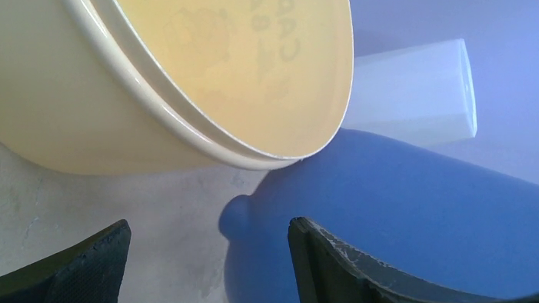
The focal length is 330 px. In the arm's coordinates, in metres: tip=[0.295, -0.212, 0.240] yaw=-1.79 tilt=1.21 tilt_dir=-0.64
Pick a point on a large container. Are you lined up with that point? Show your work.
Large container: at (124, 76)
Where the gripper would land if lowered straight down: (35, 228)
Gap right in the image ≈ -0.050 m (measured parallel to the ground, though from here the point appears right of the landing spot)
Gap up in the image ≈ 0.051 m
Image right, in the arm's axes = (cos(yaw), sin(yaw)) = (cos(-1.79), sin(-1.79)) = (-0.217, -0.976)
Image up, in the arm's axes = (-sin(yaw), cos(yaw)) = (0.976, -0.217)
Move = gap right * image right + gap up * image up = -0.050 * (-0.217, -0.976) + 0.051 * (0.976, -0.217) = (0.061, 0.038) m
Goal = tip + move = (0.295, -0.212) + (0.061, 0.038) = (0.356, -0.174) m
Distance to move = sqrt(0.061^2 + 0.038^2) = 0.072 m
Lined up (within 0.02 m)? 0.072 >= 0.02, so no
